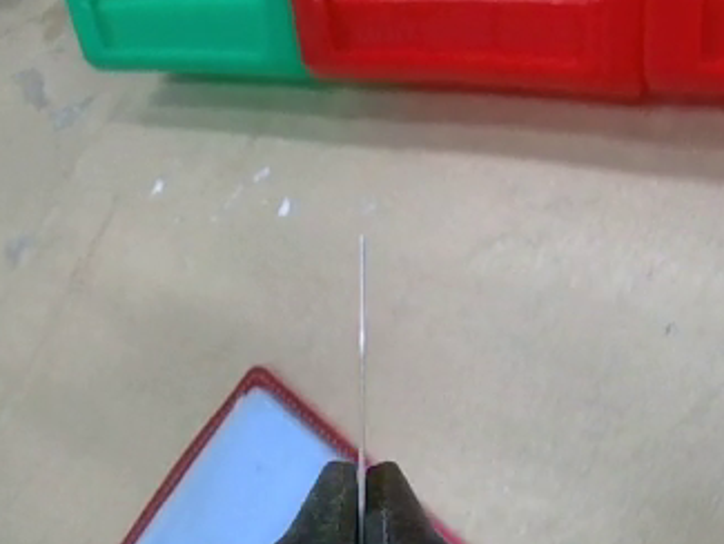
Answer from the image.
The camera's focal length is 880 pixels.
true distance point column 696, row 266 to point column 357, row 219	12cm
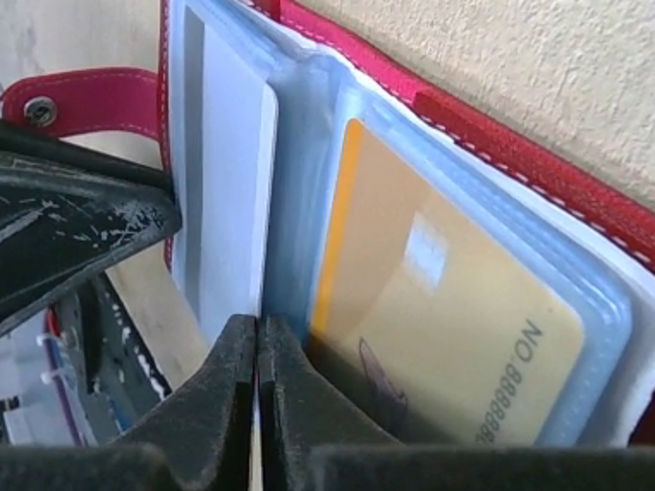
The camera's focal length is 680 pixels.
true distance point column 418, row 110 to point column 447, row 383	4cm
